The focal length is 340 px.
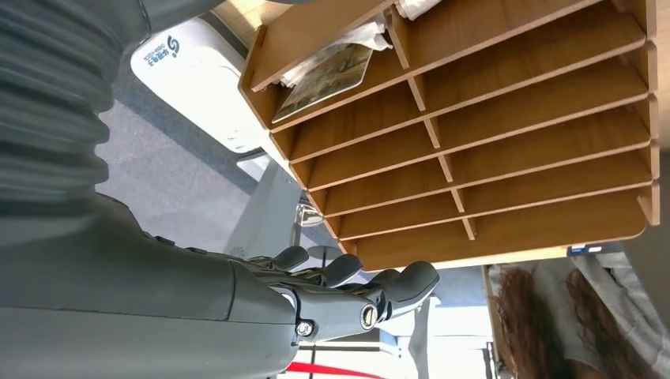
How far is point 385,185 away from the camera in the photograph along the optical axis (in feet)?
0.767

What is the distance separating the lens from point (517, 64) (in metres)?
0.170

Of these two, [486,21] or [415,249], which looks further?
[415,249]

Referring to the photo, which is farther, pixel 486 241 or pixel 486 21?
pixel 486 241

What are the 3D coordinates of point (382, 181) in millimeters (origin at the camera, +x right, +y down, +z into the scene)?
(33, -8, 237)

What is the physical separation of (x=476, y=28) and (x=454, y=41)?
1.1 centimetres

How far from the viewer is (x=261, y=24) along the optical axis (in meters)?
0.244

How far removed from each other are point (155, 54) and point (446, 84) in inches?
8.01

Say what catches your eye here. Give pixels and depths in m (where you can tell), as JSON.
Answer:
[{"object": "logo", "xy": [173, 46], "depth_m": 0.238}, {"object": "patterned card", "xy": [325, 72]}]

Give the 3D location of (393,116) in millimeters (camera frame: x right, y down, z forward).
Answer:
(35, -45, 199)

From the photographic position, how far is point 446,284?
3555 mm

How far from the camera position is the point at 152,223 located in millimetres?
2557

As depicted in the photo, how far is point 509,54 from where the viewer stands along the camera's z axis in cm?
17.5

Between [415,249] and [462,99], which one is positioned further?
[415,249]

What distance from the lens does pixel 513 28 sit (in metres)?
0.152

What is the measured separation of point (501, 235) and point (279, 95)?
179mm

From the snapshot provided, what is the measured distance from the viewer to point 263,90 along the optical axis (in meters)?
0.223

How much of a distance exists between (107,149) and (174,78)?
1.823 m
